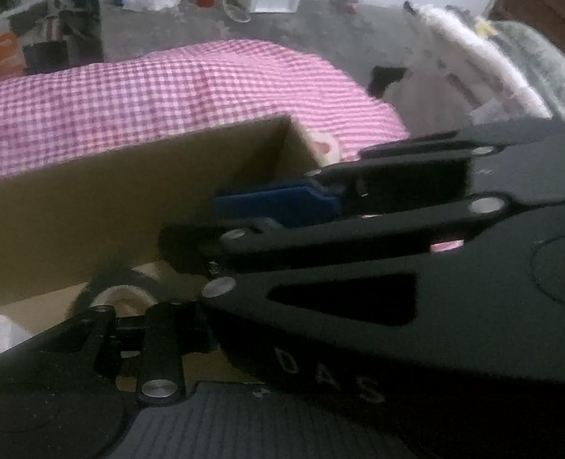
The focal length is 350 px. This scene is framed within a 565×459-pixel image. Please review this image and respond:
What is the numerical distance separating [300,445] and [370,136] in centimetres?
31.4

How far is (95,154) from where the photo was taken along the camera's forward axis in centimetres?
12.6

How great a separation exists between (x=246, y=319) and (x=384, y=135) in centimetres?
31.6

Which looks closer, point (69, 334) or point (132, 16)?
point (69, 334)

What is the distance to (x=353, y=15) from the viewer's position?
154.1 centimetres

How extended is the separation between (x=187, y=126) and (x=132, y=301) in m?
0.16

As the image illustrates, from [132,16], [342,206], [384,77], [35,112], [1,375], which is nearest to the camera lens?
[1,375]

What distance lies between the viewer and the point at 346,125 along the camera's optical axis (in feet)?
1.05

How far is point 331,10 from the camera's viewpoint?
149.8 centimetres

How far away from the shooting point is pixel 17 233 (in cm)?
13.5

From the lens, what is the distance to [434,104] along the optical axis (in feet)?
1.81

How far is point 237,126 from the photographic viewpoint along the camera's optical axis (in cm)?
15.3

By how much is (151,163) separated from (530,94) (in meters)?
0.51

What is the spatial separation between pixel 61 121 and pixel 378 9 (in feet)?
6.61

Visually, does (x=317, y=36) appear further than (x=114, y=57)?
Yes

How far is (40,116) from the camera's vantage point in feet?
0.77

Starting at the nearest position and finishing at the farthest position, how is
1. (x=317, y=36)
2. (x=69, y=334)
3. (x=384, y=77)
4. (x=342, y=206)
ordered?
(x=69, y=334)
(x=342, y=206)
(x=384, y=77)
(x=317, y=36)

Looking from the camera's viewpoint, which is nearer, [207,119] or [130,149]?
[130,149]

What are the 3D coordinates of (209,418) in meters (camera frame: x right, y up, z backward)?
(-0.012, -0.034, -0.055)

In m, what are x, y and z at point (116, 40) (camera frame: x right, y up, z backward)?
(-0.567, 0.647, -0.980)

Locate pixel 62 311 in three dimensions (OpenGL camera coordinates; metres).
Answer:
(-0.134, -0.053, -0.181)

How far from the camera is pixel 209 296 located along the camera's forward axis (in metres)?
0.07

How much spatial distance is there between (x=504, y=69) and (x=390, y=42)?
1306 millimetres
